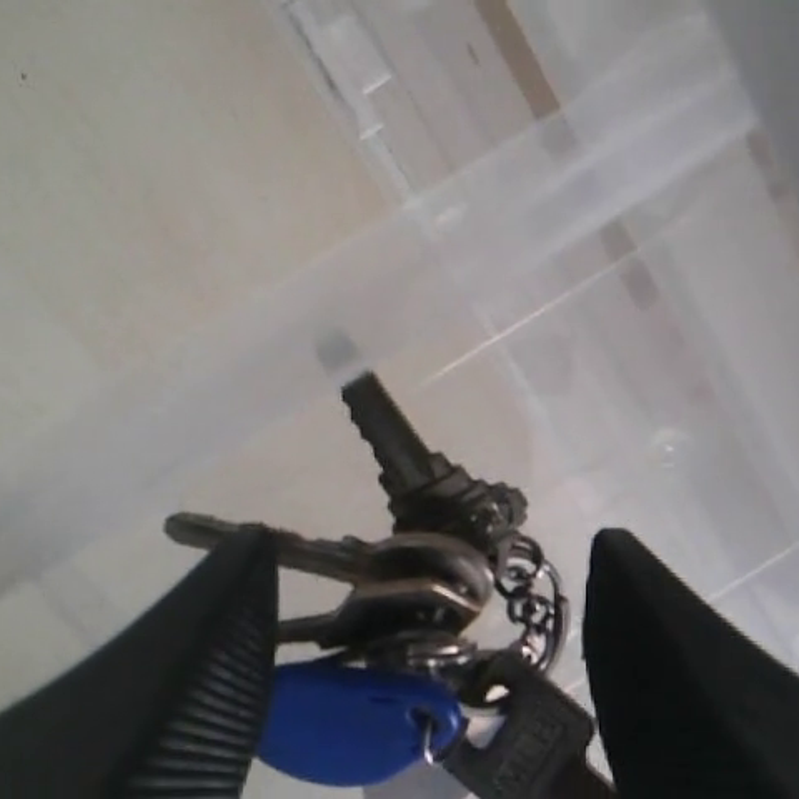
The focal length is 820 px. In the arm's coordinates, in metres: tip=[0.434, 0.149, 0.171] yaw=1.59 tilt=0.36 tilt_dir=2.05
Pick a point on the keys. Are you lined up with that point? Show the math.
Keys: at (418, 575)
Spot straight below the gripper: (411, 541)
Offset right in the image ≈ 0.001 m
Offset up in the image ≈ -0.006 m
Image right, in the arm's axes = (cos(yaw), sin(yaw)) = (cos(1.59), sin(1.59)) = (-0.019, 1.000)
Image up, in the arm's axes = (-sin(yaw), cos(yaw)) = (-1.000, -0.019)
Move = offset right * image right + offset up * image up = 0.001 * (-0.019, 1.000) + (-0.006) * (-1.000, -0.019) = (0.006, 0.001) m
Target = tip + move = (0.434, 0.149) + (0.006, 0.001) = (0.440, 0.150) m
Distance to move = sqrt(0.006^2 + 0.001^2) = 0.006 m
Lined up (within 0.02 m)? 0.006 < 0.02, so yes
